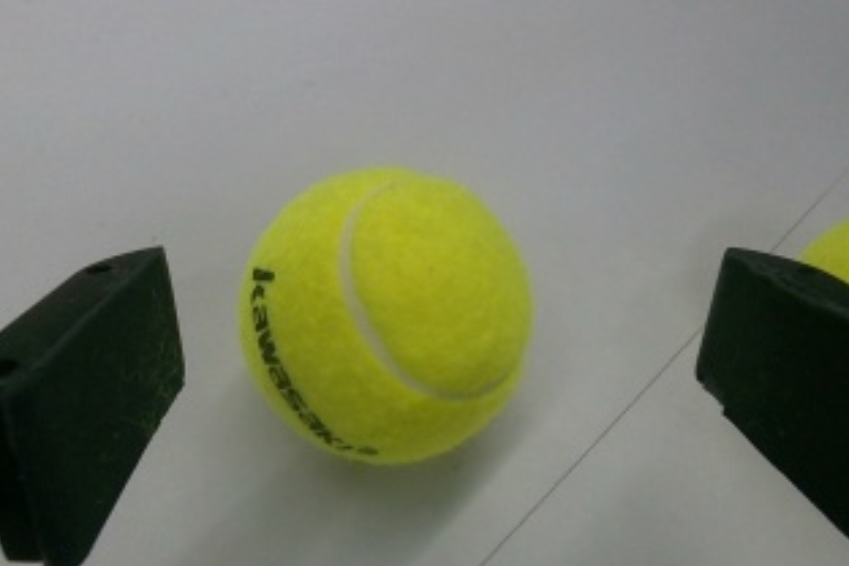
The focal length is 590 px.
width of the tennis ball at column 385, row 297:
5.9cm
